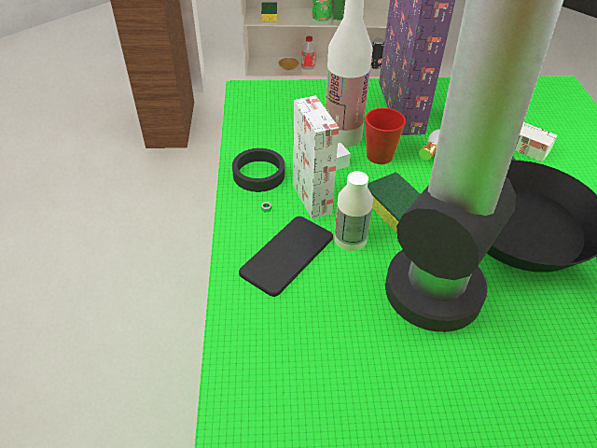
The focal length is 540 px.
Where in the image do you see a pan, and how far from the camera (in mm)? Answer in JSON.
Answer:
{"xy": [547, 220], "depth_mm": 892}

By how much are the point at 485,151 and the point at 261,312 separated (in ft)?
1.24

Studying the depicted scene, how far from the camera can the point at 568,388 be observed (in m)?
0.69

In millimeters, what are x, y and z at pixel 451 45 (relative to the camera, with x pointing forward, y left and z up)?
(2709, -776, 903)

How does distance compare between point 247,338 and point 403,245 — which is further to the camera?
point 247,338

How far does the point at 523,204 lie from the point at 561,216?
0.06m

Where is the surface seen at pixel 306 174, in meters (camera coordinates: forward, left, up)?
(0.857, -0.013, 0.080)

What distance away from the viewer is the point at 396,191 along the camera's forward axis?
895 millimetres

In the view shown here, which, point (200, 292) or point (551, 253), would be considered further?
point (200, 292)

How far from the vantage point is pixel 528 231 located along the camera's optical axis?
0.88 m

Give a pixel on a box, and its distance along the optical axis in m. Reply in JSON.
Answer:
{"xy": [314, 156], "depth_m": 0.796}

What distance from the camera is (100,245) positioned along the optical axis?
173.7 centimetres

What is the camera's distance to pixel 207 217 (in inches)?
72.15

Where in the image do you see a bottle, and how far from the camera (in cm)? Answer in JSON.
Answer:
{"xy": [354, 213], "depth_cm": 78.5}

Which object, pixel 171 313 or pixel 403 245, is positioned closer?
pixel 403 245

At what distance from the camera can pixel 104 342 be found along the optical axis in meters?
1.49

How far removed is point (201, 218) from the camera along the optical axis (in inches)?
72.01

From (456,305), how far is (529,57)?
1.184ft

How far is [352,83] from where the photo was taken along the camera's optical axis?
0.93 meters

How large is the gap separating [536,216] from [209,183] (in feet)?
4.23
